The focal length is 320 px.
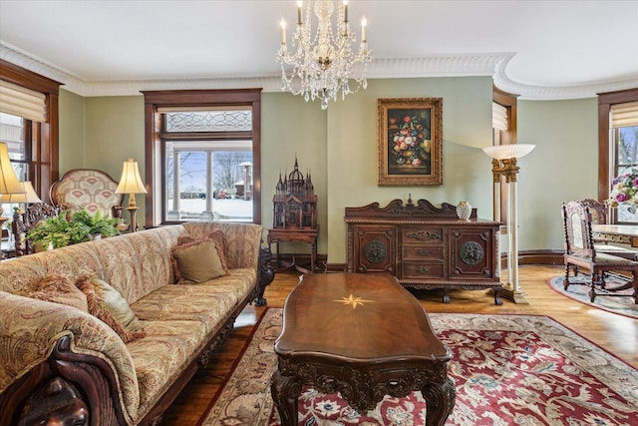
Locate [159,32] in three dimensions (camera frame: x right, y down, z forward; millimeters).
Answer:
(-1689, -1905, 3340)

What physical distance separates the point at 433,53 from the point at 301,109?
6.20ft

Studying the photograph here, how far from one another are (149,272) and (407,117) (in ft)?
11.2

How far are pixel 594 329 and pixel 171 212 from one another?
5.44 metres

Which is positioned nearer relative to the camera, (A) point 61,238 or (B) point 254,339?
(A) point 61,238

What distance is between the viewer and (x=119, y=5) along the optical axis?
286cm

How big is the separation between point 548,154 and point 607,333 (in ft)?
11.0

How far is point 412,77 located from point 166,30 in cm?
292

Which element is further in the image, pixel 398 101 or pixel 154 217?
pixel 154 217

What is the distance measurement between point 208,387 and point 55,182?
13.3 feet

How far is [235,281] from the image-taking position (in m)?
2.68

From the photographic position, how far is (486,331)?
2.79 metres

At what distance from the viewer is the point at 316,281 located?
234 cm

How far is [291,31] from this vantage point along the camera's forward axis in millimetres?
3322

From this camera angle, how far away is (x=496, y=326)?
291 centimetres

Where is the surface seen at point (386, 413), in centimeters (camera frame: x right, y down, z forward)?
(37, 110, 173)

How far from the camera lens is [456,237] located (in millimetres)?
3562

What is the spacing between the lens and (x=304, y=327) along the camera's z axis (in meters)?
1.56

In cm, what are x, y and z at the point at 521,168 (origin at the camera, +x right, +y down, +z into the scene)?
(331, -73, 516)

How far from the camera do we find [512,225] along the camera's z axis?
3.80m

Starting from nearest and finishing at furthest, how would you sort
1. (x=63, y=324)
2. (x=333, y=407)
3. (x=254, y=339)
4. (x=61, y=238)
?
(x=63, y=324) < (x=333, y=407) < (x=61, y=238) < (x=254, y=339)

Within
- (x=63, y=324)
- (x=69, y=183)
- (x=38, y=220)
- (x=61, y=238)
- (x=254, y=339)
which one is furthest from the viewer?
(x=69, y=183)

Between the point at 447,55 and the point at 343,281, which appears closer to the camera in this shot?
the point at 343,281
